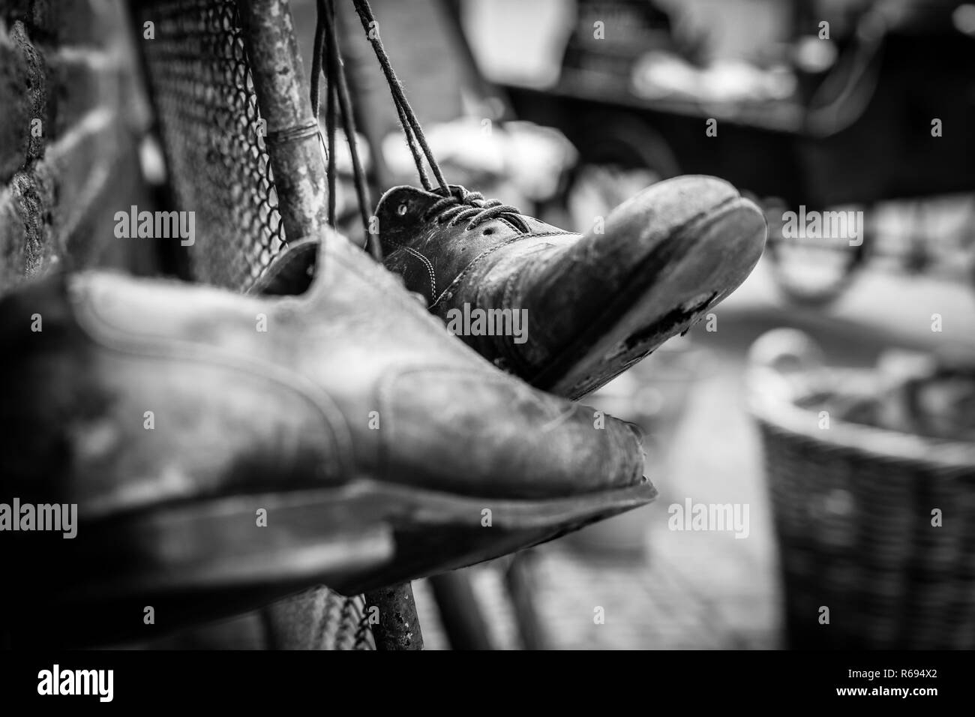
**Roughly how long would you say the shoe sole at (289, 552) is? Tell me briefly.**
Roughly 28.5 cm at its longest.

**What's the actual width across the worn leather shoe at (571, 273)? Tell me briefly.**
About 8.6 cm across.

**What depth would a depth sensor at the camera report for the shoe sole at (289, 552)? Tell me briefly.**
Around 57.1 cm.

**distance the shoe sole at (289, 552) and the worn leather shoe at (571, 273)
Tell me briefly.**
Estimated: 20.5 cm.

